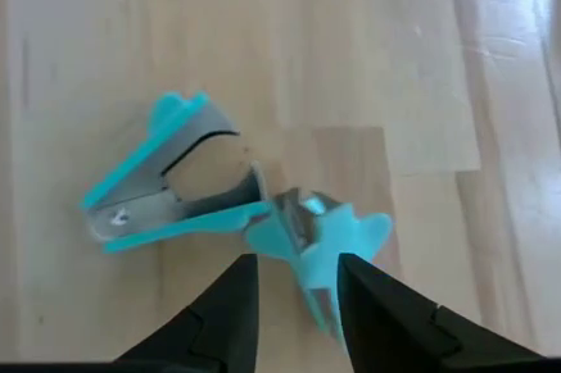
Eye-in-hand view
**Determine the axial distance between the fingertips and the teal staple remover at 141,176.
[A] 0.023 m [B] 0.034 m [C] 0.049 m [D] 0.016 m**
B

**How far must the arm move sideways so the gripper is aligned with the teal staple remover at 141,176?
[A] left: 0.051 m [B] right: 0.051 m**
A

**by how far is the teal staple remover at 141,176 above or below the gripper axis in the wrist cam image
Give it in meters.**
Up: 0.018 m

